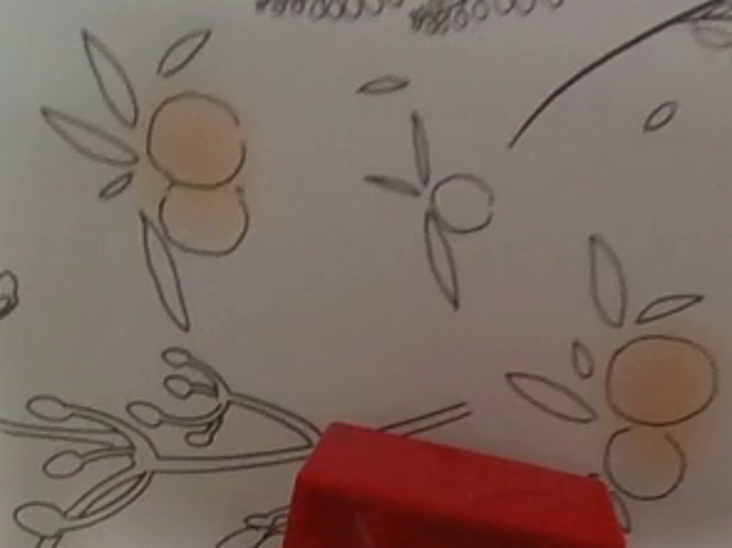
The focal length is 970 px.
**Question:** In the actual world, the point at <710, 318> is how far from the point at <673, 246> (cm)?
**Answer:** 0.9 cm

**Question:** The point at <11, 395> is less than 7 cm from camera, true? Answer yes or no.
**Answer:** no

**Question:** how far is the point at <549, 459> from the point at <11, 395> in real life
Use cm.
**Answer:** 6.2 cm

**Question:** How far off is the point at <710, 318> from whoever took this picture (cm)?
**Answer:** 10.5 cm

**Question:** distance from the point at <591, 368> to the point at <544, 432> (cm)?
**Answer:** 0.9 cm

**Question:** What's the depth to the point at <549, 459> (cm)?
**Answer:** 11.0 cm

**Question:** Find the distance between the point at <708, 278> and the camera. Use cm.
**Answer:** 10.5 cm

